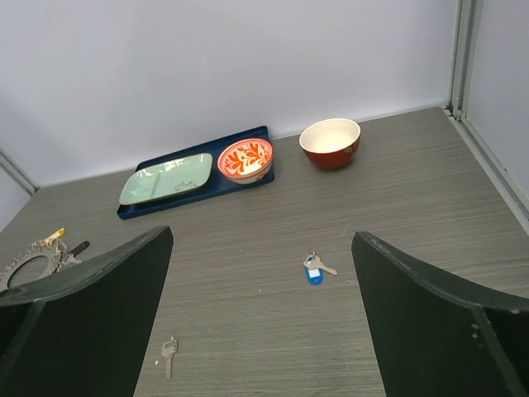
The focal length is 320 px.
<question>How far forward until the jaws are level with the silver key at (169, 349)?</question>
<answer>The silver key at (169, 349) is 0.044 m ahead.</answer>
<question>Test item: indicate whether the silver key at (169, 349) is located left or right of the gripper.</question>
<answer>Confirmed: left.</answer>
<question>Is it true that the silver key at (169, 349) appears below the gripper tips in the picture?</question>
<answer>Yes.</answer>
